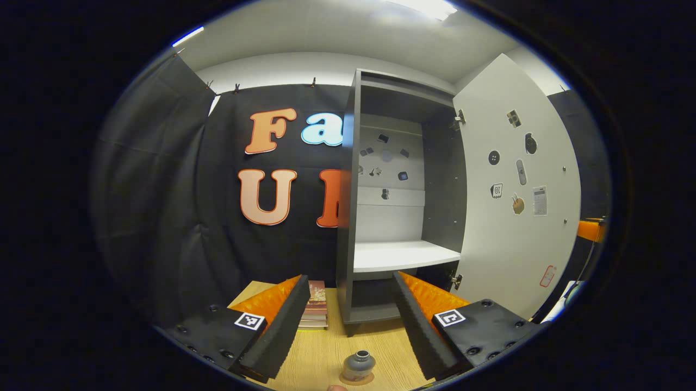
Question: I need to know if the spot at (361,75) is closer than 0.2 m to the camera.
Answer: no

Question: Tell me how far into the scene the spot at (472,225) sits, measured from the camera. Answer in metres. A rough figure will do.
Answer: Close to 0.39 m.

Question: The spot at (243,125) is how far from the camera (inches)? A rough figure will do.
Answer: Its depth is about 31 in.

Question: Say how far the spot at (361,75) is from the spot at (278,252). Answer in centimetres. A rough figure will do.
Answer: Estimated: 91 cm.

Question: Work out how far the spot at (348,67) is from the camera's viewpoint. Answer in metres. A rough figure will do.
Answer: That's 0.88 m.

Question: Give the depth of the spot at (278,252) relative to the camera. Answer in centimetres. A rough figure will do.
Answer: 78 cm.

